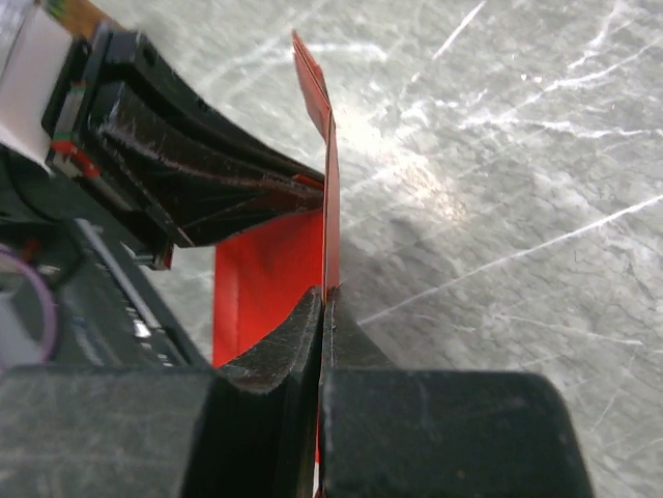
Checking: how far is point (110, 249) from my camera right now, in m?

It's 0.432 m away.

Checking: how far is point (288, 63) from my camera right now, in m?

Roughly 0.387 m.

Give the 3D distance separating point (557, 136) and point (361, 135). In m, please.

It comes to 0.154 m.

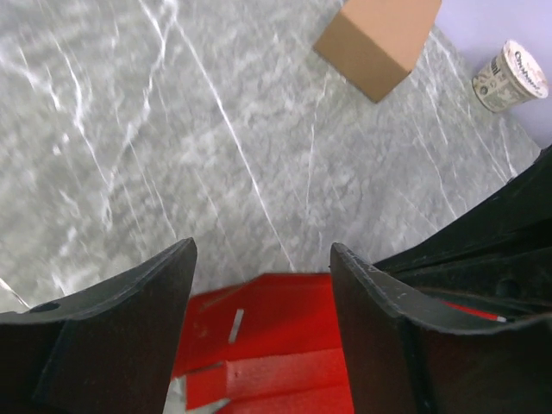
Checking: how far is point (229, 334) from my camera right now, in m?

It's 0.205 m away.

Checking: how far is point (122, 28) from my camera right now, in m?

Roughly 0.265 m.

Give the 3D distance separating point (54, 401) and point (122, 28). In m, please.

It comes to 0.282 m.

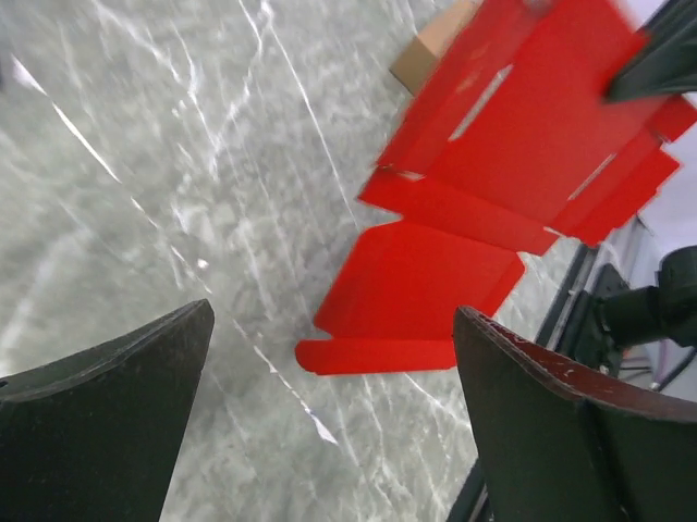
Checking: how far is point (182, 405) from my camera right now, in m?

It's 0.125 m away.

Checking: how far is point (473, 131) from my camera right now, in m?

Roughly 0.190 m.

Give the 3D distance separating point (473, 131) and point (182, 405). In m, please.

It comes to 0.160 m.

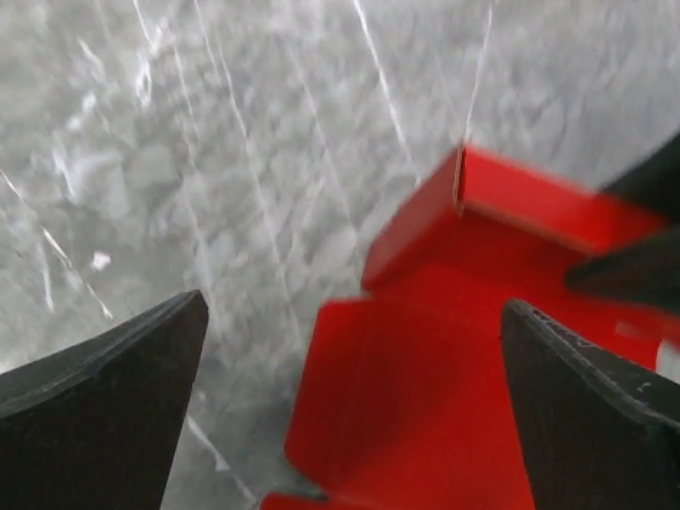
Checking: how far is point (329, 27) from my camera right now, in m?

It's 0.271 m away.

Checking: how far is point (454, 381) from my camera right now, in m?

Roughly 0.228 m.

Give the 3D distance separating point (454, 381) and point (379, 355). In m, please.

It comes to 0.034 m.

